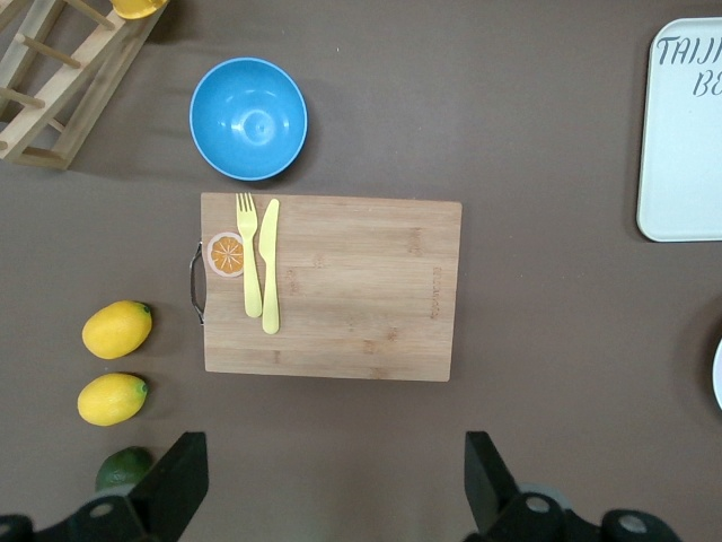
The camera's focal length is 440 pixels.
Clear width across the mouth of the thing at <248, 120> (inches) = 4.9
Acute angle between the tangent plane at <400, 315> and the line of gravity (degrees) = 90
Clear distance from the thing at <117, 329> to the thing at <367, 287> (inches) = 2.5
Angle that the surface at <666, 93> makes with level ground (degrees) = 1
